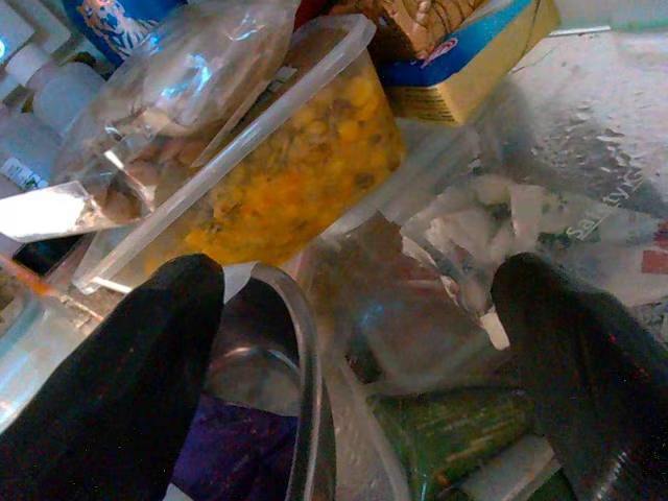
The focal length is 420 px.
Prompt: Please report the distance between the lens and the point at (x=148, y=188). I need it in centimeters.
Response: 17.3 cm.

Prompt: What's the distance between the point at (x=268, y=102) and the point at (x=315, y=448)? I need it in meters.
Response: 0.135 m.

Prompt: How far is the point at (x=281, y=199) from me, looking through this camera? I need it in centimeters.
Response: 19.8 cm.

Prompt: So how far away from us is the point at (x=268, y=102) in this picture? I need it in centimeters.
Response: 17.3 cm.

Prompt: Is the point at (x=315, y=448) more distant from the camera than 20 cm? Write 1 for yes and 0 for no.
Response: 0

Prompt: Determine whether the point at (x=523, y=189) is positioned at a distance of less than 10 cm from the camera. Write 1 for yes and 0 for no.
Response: 0

